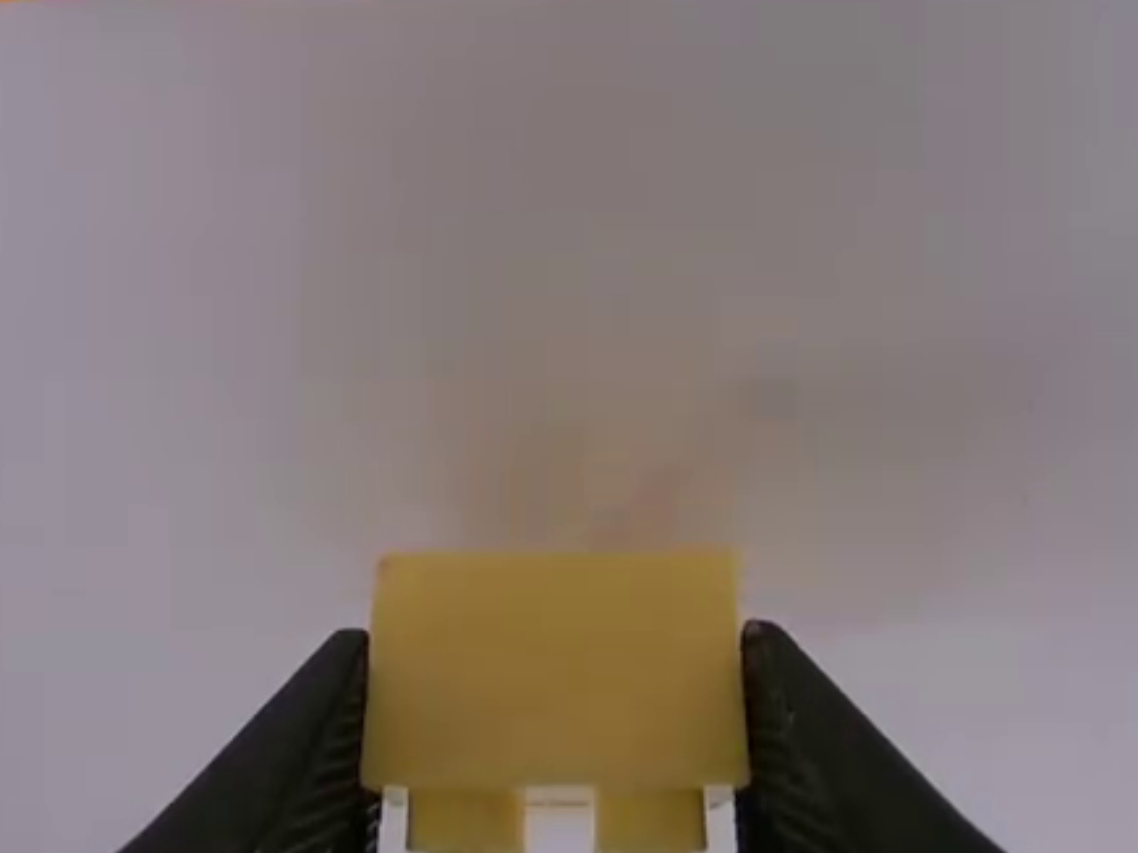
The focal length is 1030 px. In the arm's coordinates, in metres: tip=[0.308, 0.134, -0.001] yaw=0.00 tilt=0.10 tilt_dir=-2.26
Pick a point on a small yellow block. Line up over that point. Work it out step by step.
Small yellow block: pixel (553, 718)
Where the gripper would land: (557, 684)
Offset right in the image ≈ 0.000 m
Offset up in the image ≈ 0.004 m
Image right, in the arm's axes = (cos(yaw), sin(yaw)) = (cos(0.00), sin(0.00)) = (1.000, 0.000)
Image up, in the arm's axes = (-sin(yaw), cos(yaw)) = (0.000, 1.000)
Move = offset right · image right + offset up · image up = 0.000 · (1.000, 0.000) + 0.004 · (0.000, 1.000) = (0.000, 0.004) m
Goal = tip + move = (0.308, 0.134) + (0.000, 0.004) = (0.308, 0.138) m
Distance to move = √(0.000² + 0.004²) = 0.004 m
Lined up before moving (within 0.02 m)? 0.004 < 0.02, so yes
